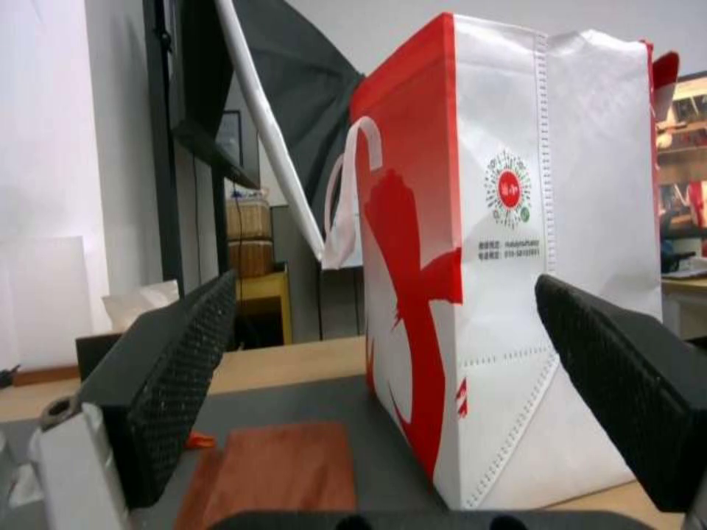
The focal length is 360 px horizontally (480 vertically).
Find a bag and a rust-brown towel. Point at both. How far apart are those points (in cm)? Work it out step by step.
Bag: pixel (501, 168), depth ≈ 26.6 cm
Rust-brown towel: pixel (283, 466), depth ≈ 33.3 cm
Gap in the image plane ≈ 26.2 cm
Depth gap = 33.3 - 26.6 = 6.7 cm
Distance = sqrt(gap in the image plane^2 + depth gap^2) = sqrt(26.2^2 + 6.7^2) = 27.0 cm
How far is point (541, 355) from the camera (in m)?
0.274
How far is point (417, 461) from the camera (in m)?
0.354
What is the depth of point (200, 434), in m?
0.436
